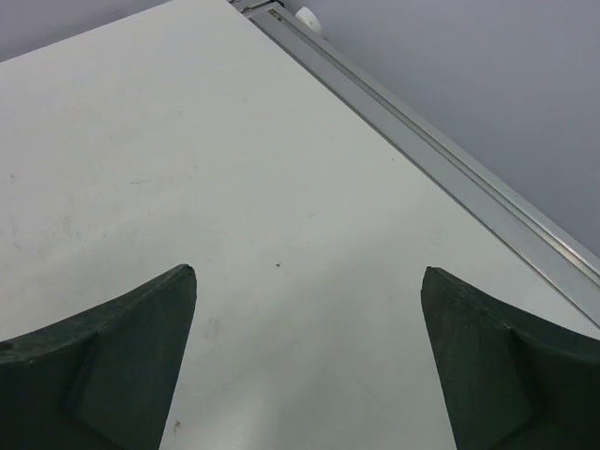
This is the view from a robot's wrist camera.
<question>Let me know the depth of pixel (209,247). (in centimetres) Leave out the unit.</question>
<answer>27.7</answer>
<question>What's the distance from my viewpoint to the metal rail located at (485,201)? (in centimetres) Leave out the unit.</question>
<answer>29.0</answer>
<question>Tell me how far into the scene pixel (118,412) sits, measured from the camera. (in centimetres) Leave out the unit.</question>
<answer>9.2</answer>
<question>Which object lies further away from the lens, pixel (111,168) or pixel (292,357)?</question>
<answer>pixel (111,168)</answer>
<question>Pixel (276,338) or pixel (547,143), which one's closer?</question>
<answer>pixel (276,338)</answer>
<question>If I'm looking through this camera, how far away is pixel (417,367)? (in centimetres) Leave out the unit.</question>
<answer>22.1</answer>
